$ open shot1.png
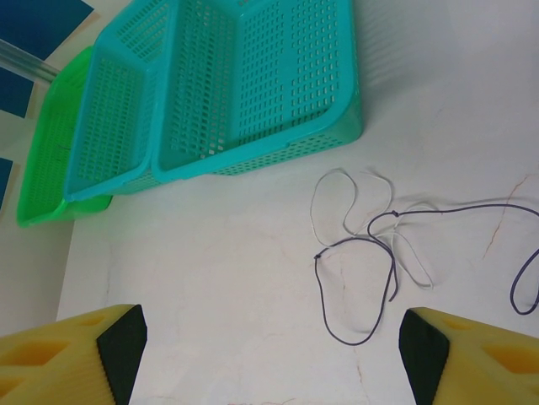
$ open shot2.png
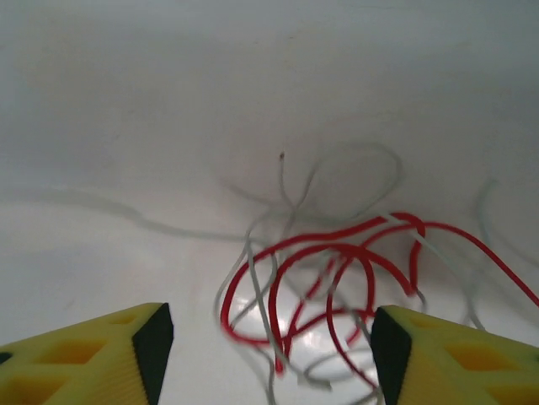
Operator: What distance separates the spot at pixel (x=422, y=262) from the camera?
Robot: Seen from the camera, the spot at pixel (x=422, y=262) lies at a depth of 13.3 centimeters.
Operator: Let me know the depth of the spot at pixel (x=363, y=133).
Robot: By my estimate, the spot at pixel (x=363, y=133) is 14.1 centimeters from the camera.
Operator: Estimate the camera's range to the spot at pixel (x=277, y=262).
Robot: From the viewpoint of this photo, the spot at pixel (x=277, y=262) is 15.7 centimeters away.
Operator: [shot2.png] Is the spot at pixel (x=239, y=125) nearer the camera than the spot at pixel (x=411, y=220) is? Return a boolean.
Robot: false
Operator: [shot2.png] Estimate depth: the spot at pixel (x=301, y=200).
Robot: Measured from the camera, the spot at pixel (x=301, y=200) is 15.2 centimeters away.
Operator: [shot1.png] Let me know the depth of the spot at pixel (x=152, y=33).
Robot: The depth of the spot at pixel (x=152, y=33) is 61.5 centimeters.
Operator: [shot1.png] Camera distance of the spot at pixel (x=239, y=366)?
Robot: From the lens, the spot at pixel (x=239, y=366) is about 37.7 centimeters away.
